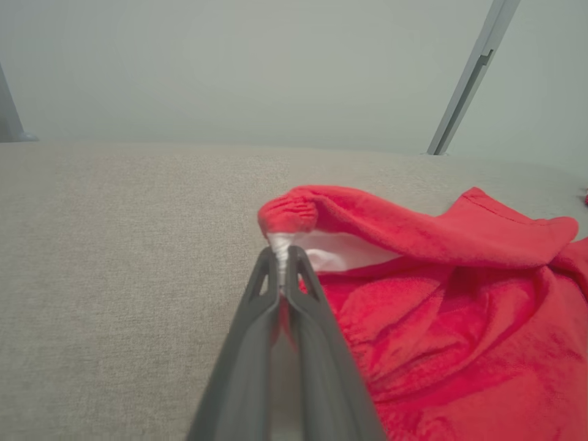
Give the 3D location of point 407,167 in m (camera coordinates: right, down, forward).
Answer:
(0.152, -0.071, 0.412)

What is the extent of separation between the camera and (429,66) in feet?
2.296

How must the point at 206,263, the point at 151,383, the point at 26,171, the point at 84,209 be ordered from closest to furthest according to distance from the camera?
the point at 151,383 < the point at 206,263 < the point at 84,209 < the point at 26,171

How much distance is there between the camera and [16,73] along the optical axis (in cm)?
52.9

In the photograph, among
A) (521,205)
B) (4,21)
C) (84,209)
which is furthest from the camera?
(4,21)

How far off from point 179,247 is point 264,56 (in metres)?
0.524

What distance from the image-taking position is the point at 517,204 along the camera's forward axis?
1.209ft

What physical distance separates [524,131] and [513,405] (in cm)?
97.2

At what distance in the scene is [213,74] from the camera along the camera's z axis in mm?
611

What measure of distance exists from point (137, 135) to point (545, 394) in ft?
2.415

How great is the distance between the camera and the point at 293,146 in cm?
74.0

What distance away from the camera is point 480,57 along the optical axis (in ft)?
2.385

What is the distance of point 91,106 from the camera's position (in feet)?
1.943

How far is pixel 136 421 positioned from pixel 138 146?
29.4cm

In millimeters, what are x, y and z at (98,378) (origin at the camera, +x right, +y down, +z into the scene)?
(-99, 81, 145)

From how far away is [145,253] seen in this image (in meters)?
0.212

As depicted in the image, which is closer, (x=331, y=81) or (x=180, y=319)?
(x=180, y=319)

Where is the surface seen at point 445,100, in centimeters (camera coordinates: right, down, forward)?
(37.4, -29.7, 75.8)

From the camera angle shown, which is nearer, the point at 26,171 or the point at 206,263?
the point at 206,263

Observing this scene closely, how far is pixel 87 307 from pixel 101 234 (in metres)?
0.067

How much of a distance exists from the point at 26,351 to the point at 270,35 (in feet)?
2.049

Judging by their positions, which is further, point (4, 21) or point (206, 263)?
point (4, 21)

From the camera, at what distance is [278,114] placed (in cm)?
68.8
